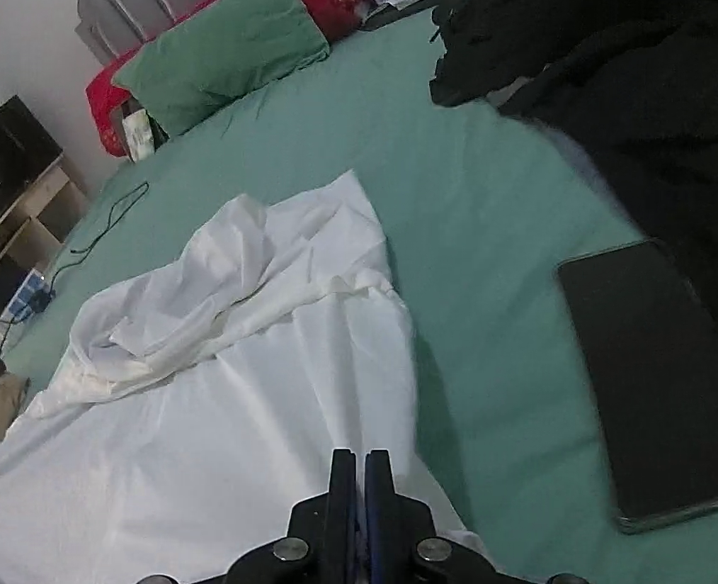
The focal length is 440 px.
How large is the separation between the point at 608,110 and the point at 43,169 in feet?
7.211

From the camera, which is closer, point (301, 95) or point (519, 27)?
point (519, 27)

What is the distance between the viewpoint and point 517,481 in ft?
0.574

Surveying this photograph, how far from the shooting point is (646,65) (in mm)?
257

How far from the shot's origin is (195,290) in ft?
1.271

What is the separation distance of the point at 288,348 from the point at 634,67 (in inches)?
13.68

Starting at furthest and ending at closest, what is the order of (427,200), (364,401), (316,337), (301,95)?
(301,95)
(427,200)
(316,337)
(364,401)

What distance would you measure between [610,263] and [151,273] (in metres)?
0.427

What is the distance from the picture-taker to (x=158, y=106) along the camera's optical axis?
1.214 metres

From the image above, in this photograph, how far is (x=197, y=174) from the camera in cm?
78.5

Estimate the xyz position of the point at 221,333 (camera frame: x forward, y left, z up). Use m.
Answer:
(0.341, 0.110, -0.032)

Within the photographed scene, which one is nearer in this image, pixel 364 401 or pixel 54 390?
pixel 364 401

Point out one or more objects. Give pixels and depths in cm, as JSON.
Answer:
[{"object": "dark phone", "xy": [665, 380], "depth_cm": 16.2}, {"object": "shirt", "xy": [190, 436], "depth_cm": 27.3}]

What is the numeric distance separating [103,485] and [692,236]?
44.2 centimetres

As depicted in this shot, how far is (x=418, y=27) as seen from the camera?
2.899ft

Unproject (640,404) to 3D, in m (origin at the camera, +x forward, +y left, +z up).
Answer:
(0.161, -0.126, -0.045)

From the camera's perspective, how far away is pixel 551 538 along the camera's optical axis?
149 mm

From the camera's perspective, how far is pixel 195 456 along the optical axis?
25.7 cm
